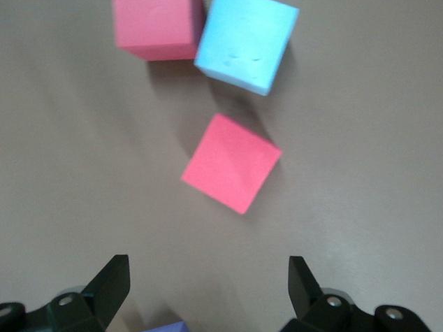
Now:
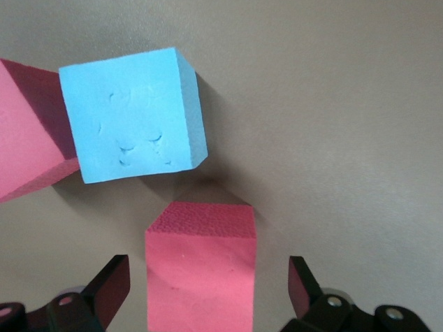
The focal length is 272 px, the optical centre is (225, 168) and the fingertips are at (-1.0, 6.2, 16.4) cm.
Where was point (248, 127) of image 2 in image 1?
[303, 90]
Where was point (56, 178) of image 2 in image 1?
[169, 55]
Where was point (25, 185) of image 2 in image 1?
[153, 46]
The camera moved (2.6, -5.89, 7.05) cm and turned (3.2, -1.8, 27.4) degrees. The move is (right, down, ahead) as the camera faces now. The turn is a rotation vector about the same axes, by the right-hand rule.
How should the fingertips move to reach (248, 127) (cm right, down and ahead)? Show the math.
Match in image 1: (303, 90)
Lens distortion: small
Corrected for the turn = (303, 90) rotated by (-3.2, 1.8, -27.4) degrees = (270, 77)
Shift in y = 77 - 127 = -50 px
Pixels from centre = 77 - 168 = -91 px
Depth = (focal length * move down - pixels from centre * move ahead) / shift = (272 * (-5.89) - (-91) * 7.05) / (-50) = (-1602.08 - (-641.55)) / (-50) = -960.53 / (-50) = 19.2 cm
Right of the camera = (x - centre x) * depth / focal length = (248 - 225) * 19.2 / 272 = 1.6 cm
Down from the camera = (y - centre y) * depth / focal length = (127 - 168) * 19.2 / 272 = -2.9 cm
From the fingertips = (right, down, depth) - fingertips = (1.6, -2.9, 19.2) - (-1.0, 6.2, 16.4) = (2.6, -9.1, 2.8) cm
Between the fingers? no
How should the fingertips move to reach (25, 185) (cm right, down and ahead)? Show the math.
Match in image 1: (153, 46)
Lens distortion: small
Corrected for the turn = (153, 46) rotated by (-3.2, 1.8, -27.4) degrees = (120, 107)
Shift in x = 120 - 25 = 95 px
Pixels from centre = 120 - 225 = -105 px
Depth = (focal length * move right - pixels from centre * move ahead) / shift = (272 * 2.6 - (-105) * 7.05) / 95 = (707.2 - (-740.25)) / 95 = 1447.45 / 95 = 15.2 cm
Right of the camera ≈ -11.3 cm
Down from the camera ≈ 1.0 cm
From the fingertips = (right, down, depth) - fingertips = (-11.3, 1.0, 15.2) - (-1.0, 6.2, 16.4) = (-10.3, -5.2, -1.2) cm
Between the fingers? no
